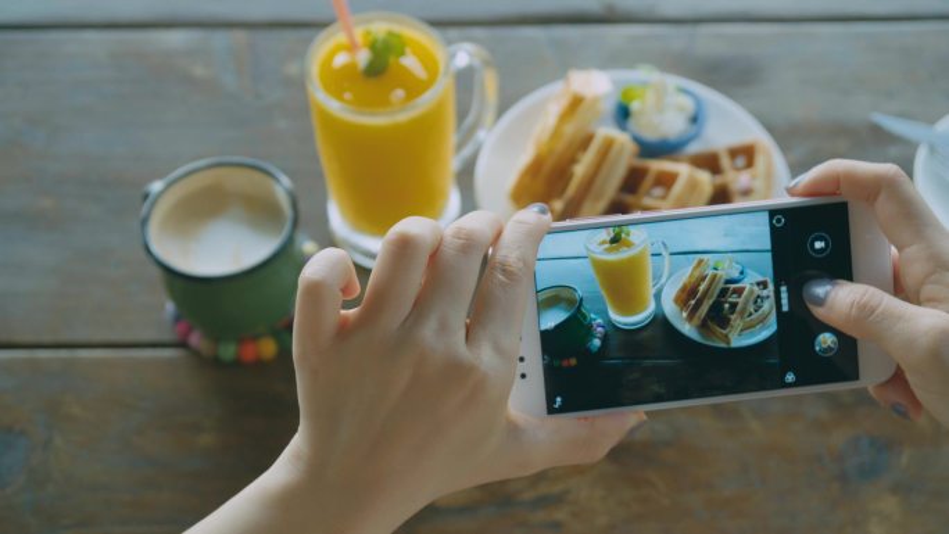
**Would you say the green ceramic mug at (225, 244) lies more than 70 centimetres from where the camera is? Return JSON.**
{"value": true}

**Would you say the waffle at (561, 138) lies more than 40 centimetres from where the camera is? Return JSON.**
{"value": true}

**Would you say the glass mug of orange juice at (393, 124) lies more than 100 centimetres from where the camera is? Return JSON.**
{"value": false}

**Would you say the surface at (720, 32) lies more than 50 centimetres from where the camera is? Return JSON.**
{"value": true}

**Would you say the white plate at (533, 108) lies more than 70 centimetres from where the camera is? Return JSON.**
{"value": true}

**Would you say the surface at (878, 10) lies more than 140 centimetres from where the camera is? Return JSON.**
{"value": false}

